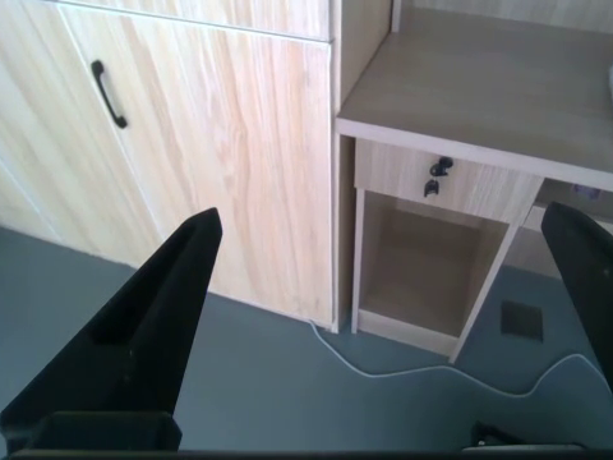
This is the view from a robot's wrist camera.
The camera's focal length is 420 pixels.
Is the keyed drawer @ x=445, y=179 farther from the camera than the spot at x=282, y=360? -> no
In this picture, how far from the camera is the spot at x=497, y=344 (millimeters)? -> 1044mm
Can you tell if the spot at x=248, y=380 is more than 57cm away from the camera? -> yes
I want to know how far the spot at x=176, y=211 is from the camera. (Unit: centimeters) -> 91.4cm
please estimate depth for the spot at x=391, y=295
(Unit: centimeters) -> 102.3cm
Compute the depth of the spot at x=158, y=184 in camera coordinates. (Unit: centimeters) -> 87.3cm
